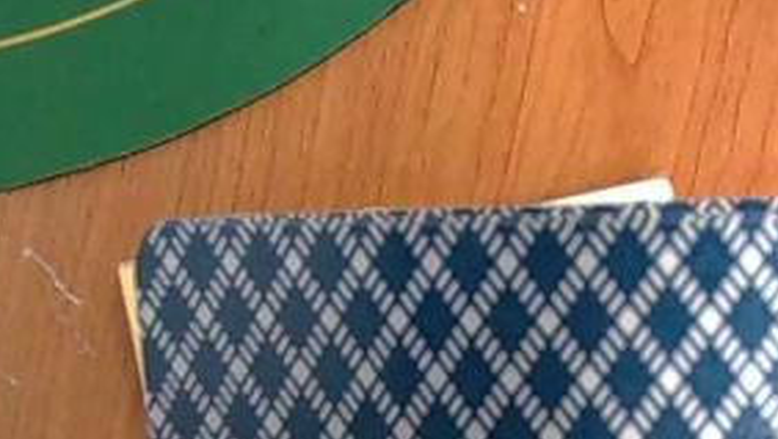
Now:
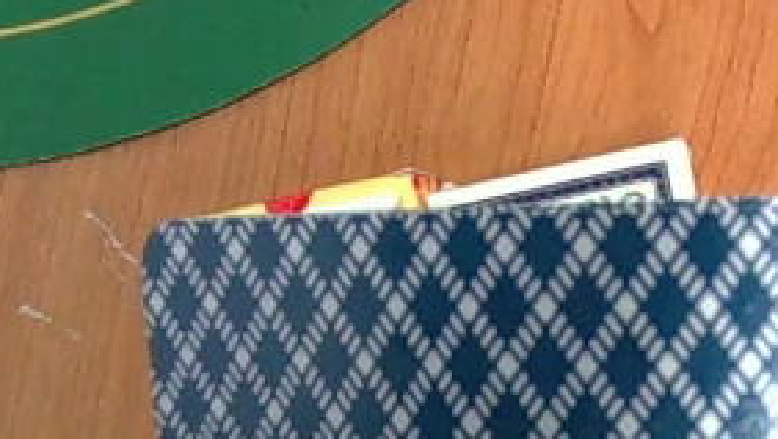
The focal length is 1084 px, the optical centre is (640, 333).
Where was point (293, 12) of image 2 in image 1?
[250, 38]
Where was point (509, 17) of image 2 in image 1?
[480, 46]
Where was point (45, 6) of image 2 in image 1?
out of view
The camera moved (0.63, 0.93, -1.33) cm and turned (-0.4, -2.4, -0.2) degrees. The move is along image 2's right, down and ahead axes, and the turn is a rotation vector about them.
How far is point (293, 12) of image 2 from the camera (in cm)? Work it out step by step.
In image 1: (250, 38)
Lens distortion: small
Corrected for the turn = (250, 38) rotated by (0.4, 2.4, 0.2) degrees = (301, 33)
Parallax in y = 33 - 12 = 21 px
Pixels from centre = 33 - 333 = -300 px
Depth = (focal length * move down - pixels from centre * move ahead) / parallax = (1084 * 0.93 - (-300) * (-1.33)) / 21 = (1008.12 - 399) / 21 = 609.12 / 21 = 29.0 cm
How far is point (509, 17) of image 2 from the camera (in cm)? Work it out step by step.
In image 1: (480, 46)
Lens distortion: small
Corrected for the turn = (480, 46) rotated by (0.4, 2.4, 0.2) degrees = (527, 39)
Parallax in y = 39 - 17 = 22 px
Pixels from centre = 39 - 333 = -294 px
Depth = (focal length * move down - pixels from centre * move ahead) / parallax = (1084 * 0.93 - (-294) * (-1.33)) / 22 = (1008.12 - 391.02) / 22 = 617.1 / 22 = 28.1 cm
